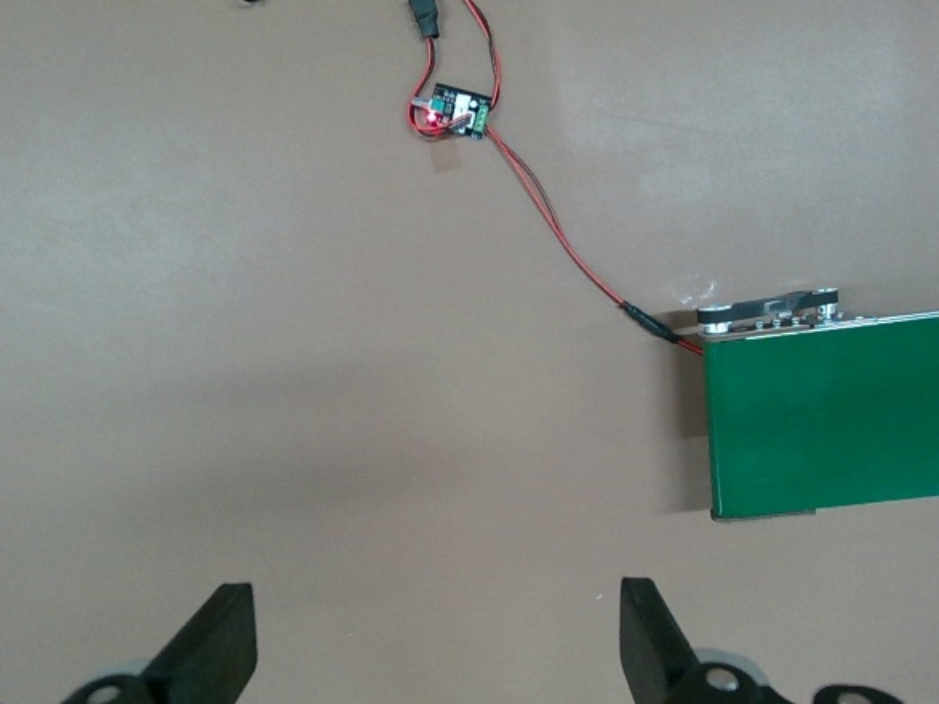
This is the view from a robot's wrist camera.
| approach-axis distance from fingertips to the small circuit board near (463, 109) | 14.7 inches |
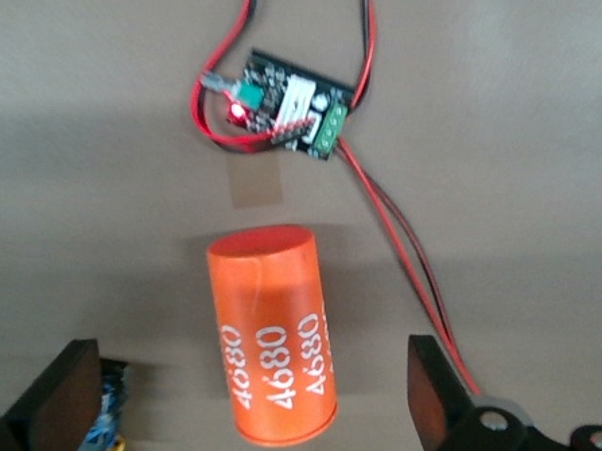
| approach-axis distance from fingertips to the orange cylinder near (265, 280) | 1.5 inches |
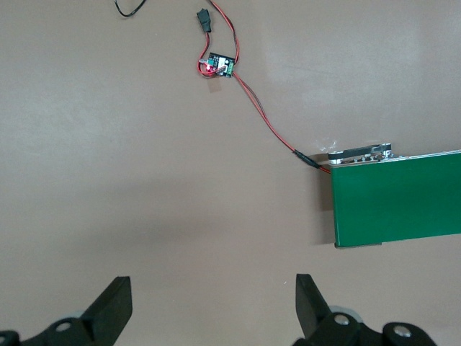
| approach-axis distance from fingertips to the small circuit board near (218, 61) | 14.8 inches |
